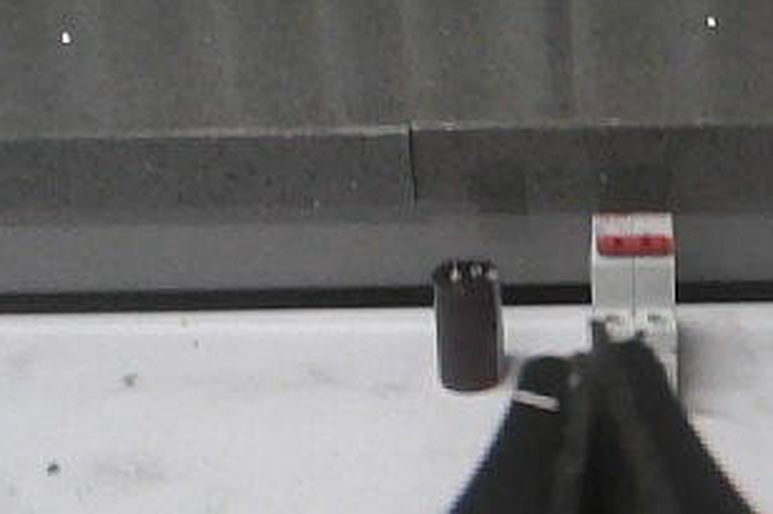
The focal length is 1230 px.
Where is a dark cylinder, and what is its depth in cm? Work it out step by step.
Position in the image: (465, 284)
Edge pixels: (464, 262), (473, 389)
Span in the image = sqrt((473 - 464)**2 + (389 - 262)**2) = 127 px
Real span ~ 5.7 cm
Distance from the camera = focal length * real span / span in the image = 1230 * 5.7 / 127 = 55.2 cm
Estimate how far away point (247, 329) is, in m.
0.604
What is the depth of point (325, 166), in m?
0.589
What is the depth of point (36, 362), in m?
0.581
